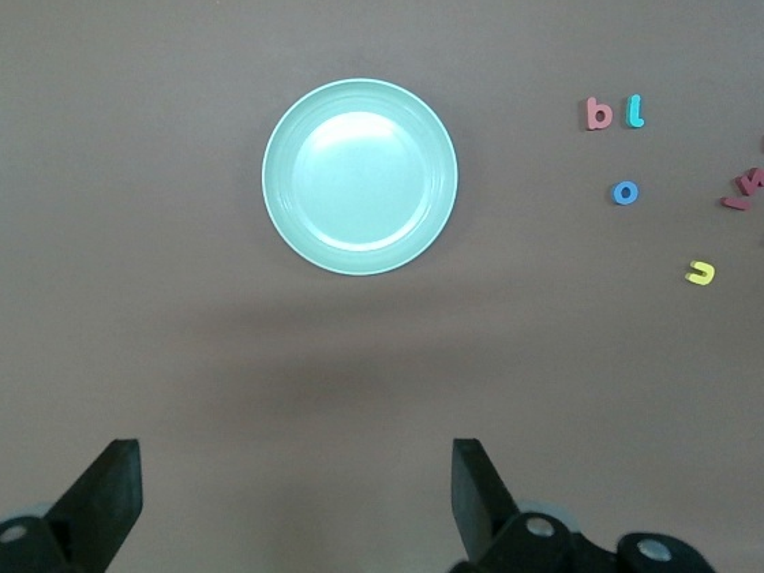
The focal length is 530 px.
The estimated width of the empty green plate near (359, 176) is 19.9 cm.
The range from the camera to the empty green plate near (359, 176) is 55.4 cm.
